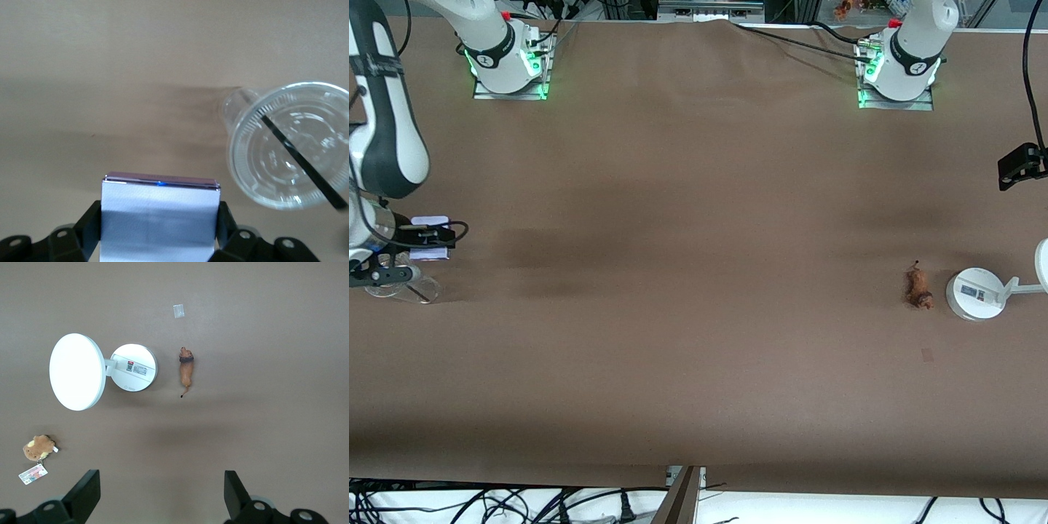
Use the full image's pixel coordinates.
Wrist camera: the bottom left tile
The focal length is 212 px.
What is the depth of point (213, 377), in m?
0.543
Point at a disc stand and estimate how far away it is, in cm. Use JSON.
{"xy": [134, 367], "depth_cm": 52.5}
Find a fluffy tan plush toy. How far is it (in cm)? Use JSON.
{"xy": [37, 447], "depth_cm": 58.3}
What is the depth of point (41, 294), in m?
0.531
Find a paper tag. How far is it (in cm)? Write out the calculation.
Position in the image: (33, 473)
Opposite edges: (21, 480), (44, 467)
Size in the image = sqrt((44 - 21)^2 + (480 - 467)^2) = 26 px
Physical size: about 8.2 cm
Distance = focal length * physical size / size in the image = 212 * 8.2 / 26 = 66.9 cm
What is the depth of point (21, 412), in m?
0.597
